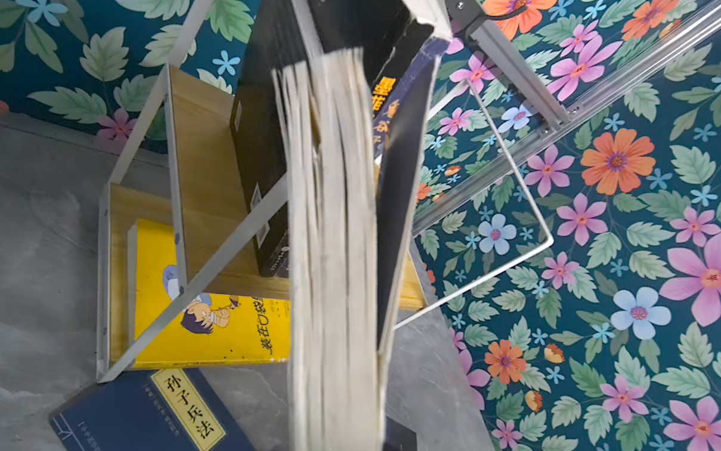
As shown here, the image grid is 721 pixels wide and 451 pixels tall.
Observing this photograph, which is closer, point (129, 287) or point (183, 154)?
point (183, 154)

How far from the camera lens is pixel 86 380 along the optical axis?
36.3 cm

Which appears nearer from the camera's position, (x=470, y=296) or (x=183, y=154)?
(x=183, y=154)

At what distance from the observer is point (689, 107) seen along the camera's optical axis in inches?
30.10

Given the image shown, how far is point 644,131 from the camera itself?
803mm

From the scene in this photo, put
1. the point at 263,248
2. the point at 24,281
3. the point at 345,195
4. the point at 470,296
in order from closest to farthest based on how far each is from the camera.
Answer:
1. the point at 345,195
2. the point at 263,248
3. the point at 24,281
4. the point at 470,296

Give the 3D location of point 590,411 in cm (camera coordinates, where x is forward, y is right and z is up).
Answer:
(79.1, 45.2, -34.5)

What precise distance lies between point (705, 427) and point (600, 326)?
20.9 centimetres

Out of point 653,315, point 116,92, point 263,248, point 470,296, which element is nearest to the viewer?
point 263,248

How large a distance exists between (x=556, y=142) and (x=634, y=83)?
0.162 m

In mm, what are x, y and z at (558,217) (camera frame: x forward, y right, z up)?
(880, 423, 13)

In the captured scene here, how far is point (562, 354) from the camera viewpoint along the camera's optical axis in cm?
83.7

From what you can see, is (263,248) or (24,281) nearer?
(263,248)

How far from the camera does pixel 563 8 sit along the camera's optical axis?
0.628 meters

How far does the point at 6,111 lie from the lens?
1.448 feet

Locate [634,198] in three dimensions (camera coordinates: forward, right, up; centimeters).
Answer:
(79.7, 52.5, 4.5)

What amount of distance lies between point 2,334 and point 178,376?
155 mm

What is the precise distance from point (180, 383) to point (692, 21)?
96.5 centimetres

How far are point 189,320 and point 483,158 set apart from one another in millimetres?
744

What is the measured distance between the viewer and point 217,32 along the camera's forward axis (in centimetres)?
48.9

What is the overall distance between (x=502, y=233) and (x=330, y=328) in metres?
0.946

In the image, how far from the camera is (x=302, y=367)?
6.5 cm

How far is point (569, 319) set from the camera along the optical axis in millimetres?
839
